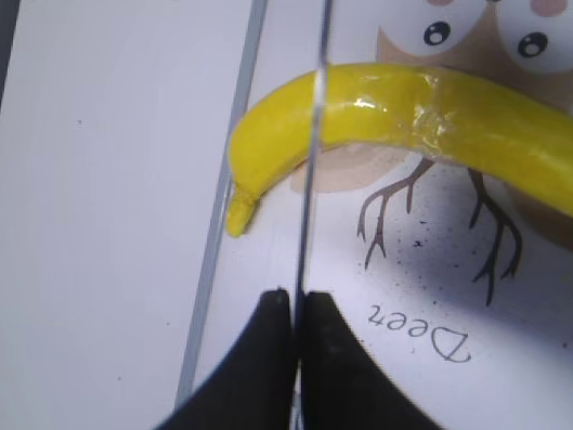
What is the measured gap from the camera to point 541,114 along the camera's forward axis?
198mm

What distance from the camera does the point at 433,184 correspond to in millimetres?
238

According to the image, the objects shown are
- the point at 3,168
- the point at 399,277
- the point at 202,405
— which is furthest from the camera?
the point at 3,168

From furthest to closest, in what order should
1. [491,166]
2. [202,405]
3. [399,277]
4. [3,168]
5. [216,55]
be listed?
[3,168] > [216,55] > [399,277] > [491,166] > [202,405]

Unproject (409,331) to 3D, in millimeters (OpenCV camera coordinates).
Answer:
(56, 53, 247)

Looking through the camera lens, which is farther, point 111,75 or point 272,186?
point 111,75

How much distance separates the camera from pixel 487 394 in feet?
0.776

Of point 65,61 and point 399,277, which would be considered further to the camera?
point 65,61

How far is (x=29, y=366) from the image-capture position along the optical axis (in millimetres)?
336

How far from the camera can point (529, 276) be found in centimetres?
22.7

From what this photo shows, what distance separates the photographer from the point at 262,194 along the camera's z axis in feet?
0.877

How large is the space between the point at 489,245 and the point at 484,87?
2.71 inches

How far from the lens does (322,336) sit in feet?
0.317

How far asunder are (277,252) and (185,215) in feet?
0.189

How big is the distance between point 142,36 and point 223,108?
6.6 centimetres

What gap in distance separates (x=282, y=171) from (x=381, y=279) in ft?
0.225

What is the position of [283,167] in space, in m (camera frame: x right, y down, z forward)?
(-0.001, -0.022, 0.239)

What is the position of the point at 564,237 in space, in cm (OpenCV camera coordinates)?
(11.4, 0.9, 22.0)

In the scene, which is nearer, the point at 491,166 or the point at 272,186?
the point at 491,166

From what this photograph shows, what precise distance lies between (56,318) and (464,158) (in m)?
0.254

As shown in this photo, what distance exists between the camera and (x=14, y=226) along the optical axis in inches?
13.16

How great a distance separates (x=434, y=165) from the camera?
0.237m

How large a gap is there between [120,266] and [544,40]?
0.242 meters
